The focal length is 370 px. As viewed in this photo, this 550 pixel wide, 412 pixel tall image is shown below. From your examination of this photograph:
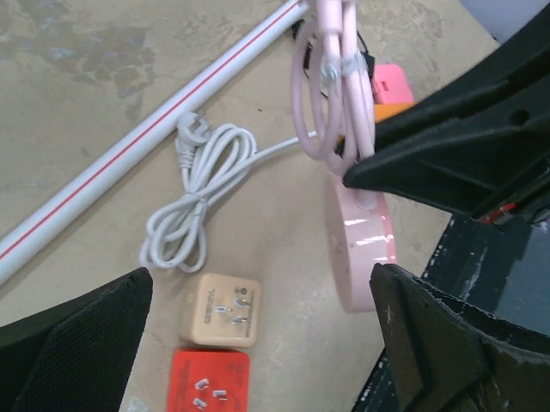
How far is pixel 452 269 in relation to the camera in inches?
18.38

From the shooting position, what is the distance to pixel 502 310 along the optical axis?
473 mm

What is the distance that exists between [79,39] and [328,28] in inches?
13.00

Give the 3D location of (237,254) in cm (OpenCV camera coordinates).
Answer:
(-3.8, 5.0, 38.0)

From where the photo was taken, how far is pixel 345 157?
188 mm

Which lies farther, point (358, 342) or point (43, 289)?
point (358, 342)

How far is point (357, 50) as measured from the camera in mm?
165

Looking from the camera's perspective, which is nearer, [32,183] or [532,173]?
[532,173]

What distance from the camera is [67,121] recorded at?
0.357 metres

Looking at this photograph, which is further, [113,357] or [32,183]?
[32,183]

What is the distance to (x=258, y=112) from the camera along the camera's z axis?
43.3cm

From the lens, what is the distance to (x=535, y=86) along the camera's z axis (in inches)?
6.03

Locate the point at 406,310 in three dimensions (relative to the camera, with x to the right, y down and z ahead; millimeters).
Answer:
(44, 35, 121)

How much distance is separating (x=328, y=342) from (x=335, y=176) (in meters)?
0.241

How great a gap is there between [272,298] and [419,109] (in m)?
0.256

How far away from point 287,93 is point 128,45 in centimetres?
18.4

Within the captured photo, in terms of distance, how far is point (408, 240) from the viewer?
46.0cm

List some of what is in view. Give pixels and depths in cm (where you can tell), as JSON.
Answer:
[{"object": "beige socket cube", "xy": [219, 312], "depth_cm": 29.9}, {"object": "white cord", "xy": [201, 189]}]
